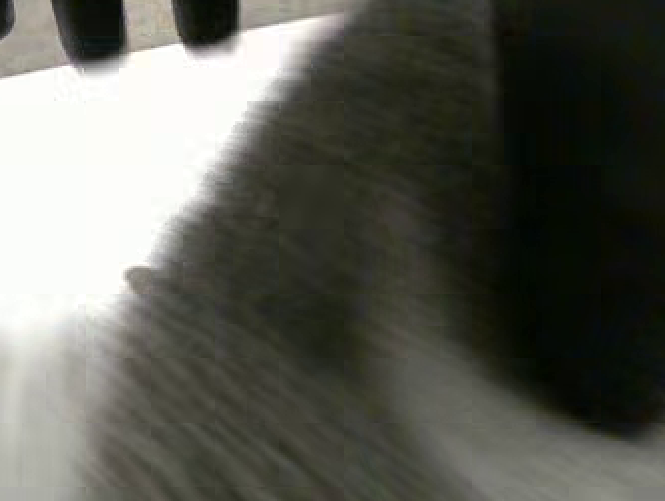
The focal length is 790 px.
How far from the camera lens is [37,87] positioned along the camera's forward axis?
0.542m

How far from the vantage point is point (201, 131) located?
40.8cm

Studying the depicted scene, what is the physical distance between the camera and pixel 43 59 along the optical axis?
0.599 m

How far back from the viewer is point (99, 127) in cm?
43.5

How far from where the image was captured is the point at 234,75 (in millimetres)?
520
